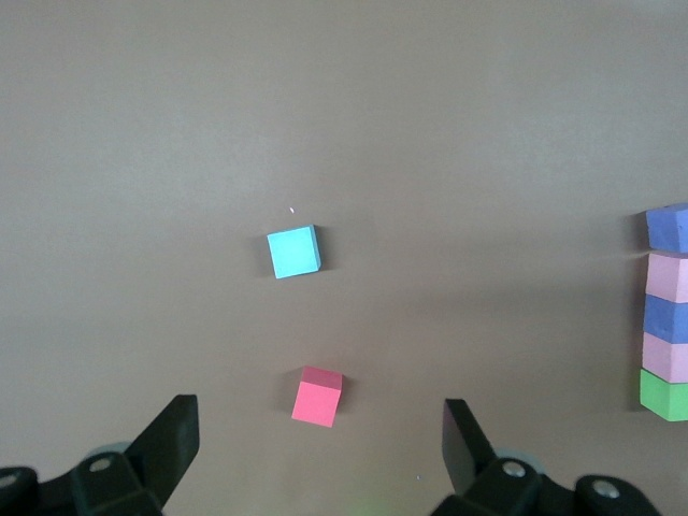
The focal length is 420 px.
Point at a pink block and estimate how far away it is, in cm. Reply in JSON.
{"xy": [318, 395], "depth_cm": 60.3}
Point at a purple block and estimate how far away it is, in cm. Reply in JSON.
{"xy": [668, 269], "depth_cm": 59.4}
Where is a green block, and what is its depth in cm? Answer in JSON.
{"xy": [664, 398], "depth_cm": 61.2}
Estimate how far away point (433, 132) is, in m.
0.60
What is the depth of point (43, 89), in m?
0.59
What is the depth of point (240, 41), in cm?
57.9
